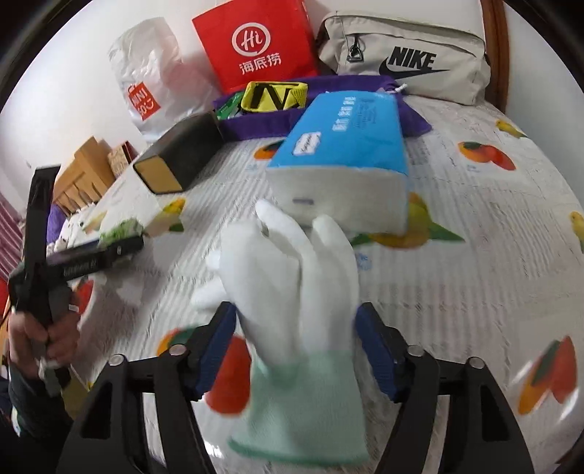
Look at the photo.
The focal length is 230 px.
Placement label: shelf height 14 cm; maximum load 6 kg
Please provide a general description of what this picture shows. A black gripper is positioned over a crumpled white and pale green item on a fruit-patterned surface, with a blue and white box, bags and other household items behind it.
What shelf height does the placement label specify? 14 cm
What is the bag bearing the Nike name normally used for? It is normally used for carrying or storing personal belongings.
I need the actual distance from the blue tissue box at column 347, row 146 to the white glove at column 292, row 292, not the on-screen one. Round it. around 9 centimeters
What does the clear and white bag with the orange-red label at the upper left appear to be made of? Thin plastic
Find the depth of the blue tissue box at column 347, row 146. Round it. around 12 centimeters
